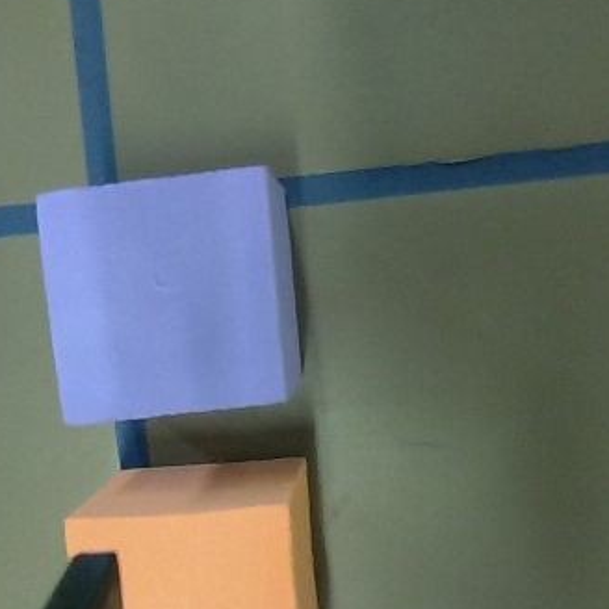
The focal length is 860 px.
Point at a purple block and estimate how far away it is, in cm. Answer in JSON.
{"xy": [169, 292], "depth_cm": 24.4}
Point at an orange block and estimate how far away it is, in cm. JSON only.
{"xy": [212, 539], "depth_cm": 24.8}
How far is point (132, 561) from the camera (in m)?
0.249
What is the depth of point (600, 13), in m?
0.280
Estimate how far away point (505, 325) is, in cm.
29.0
